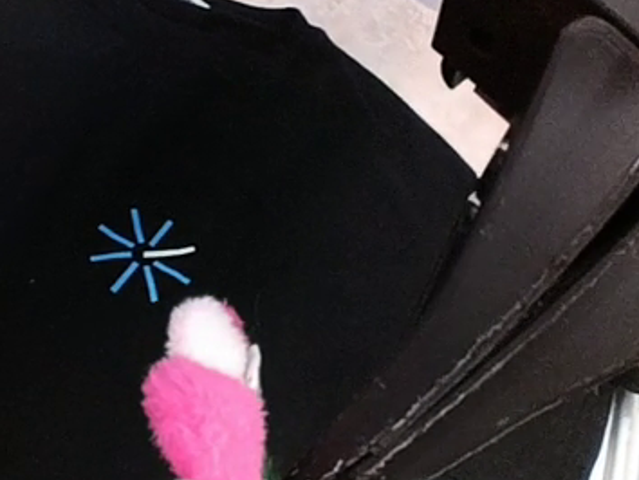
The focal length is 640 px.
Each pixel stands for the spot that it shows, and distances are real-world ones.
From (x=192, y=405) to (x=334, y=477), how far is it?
0.075ft

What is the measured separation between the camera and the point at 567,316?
0.077 metres

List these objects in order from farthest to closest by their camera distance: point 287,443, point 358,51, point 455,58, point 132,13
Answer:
1. point 358,51
2. point 132,13
3. point 287,443
4. point 455,58

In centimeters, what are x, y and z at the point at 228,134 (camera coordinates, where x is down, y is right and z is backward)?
(-6.4, -5.5, -38.1)

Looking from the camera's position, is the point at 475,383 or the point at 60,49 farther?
the point at 60,49

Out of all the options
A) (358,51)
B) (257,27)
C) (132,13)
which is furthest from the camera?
(358,51)

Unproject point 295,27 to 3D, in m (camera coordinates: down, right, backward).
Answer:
(-0.158, -0.016, -0.460)

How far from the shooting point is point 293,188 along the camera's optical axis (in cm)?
37.9

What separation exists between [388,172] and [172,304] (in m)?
0.182

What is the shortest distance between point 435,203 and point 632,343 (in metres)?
0.351

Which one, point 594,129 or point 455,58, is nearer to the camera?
point 594,129

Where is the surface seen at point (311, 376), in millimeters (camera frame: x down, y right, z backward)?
(68, -3, -315)

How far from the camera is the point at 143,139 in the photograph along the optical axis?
0.352m

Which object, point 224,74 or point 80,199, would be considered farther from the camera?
point 224,74

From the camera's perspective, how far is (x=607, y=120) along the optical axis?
7.7cm

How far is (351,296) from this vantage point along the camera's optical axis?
352mm

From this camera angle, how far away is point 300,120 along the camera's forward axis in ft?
1.355

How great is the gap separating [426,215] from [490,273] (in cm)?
33.9

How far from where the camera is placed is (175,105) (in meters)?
0.375

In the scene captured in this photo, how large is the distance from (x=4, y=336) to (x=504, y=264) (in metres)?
0.246

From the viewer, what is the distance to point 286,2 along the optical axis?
0.497 m

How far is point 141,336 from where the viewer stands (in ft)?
0.945

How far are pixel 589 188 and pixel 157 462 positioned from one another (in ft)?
0.765
